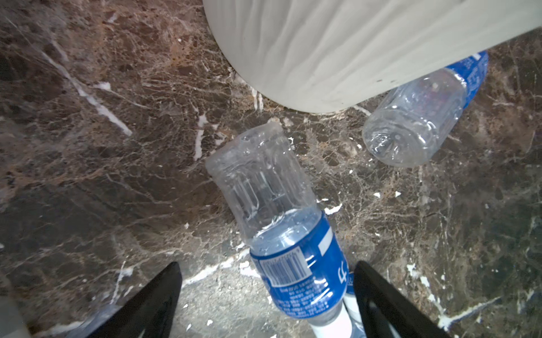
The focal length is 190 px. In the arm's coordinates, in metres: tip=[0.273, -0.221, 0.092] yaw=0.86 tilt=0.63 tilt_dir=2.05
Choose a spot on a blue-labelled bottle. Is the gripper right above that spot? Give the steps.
Blue-labelled bottle: at (407, 128)
Spot straight below the gripper: (248, 248)
Error right in the image ≈ 0.131 m
Error up in the image ≈ 0.084 m
Image right, in the arm's axes = (cos(yaw), sin(yaw)) = (cos(0.86), sin(0.86)) = (0.652, 0.758)
Image up, in the arm's axes = (-sin(yaw), cos(yaw)) = (-0.758, 0.652)
Move = error right × image right + error up × image up = 0.131 × (0.652, 0.758) + 0.084 × (-0.758, 0.652) = (0.022, 0.154) m
Target = tip + move = (0.273, -0.221) + (0.022, 0.154) = (0.295, -0.067) m
Distance to move = √(0.022² + 0.154²) = 0.156 m
Lined up (within 0.02 m)? 0.156 ≥ 0.02, so no
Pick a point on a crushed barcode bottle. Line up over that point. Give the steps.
Crushed barcode bottle: at (255, 169)
Spot straight below the gripper: (248, 248)
Error right in the image ≈ 0.000 m
Error up in the image ≈ 0.049 m
Image right, in the arm's axes = (cos(yaw), sin(yaw)) = (cos(0.86), sin(0.86)) = (0.652, 0.758)
Image up, in the arm's axes = (-sin(yaw), cos(yaw)) = (-0.758, 0.652)
Move = error right × image right + error up × image up = 0.000 × (0.652, 0.758) + 0.049 × (-0.758, 0.652) = (-0.037, 0.032) m
Target = tip + move = (0.273, -0.221) + (-0.037, 0.032) = (0.236, -0.189) m
Distance to move = √((-0.037)² + 0.032²) = 0.049 m
Lined up before moving (within 0.02 m)? 0.049 ≥ 0.02, so no
